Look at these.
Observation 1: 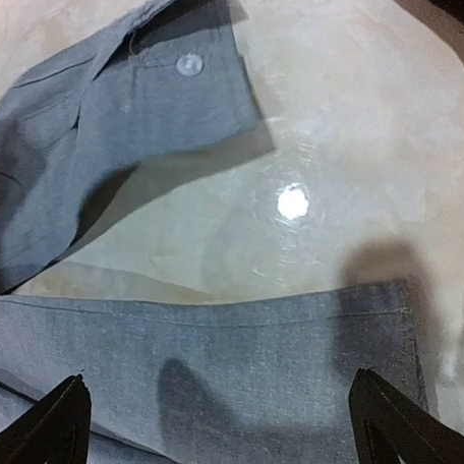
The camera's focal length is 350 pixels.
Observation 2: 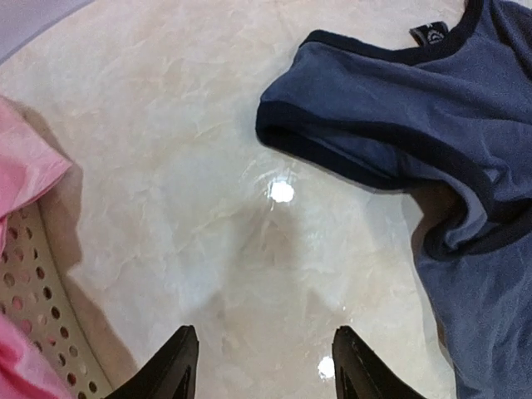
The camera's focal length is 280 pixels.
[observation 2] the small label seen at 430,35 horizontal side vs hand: right
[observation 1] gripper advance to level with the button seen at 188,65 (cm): 11.2
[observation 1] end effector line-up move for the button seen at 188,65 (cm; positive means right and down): [-1.4, -8.9]
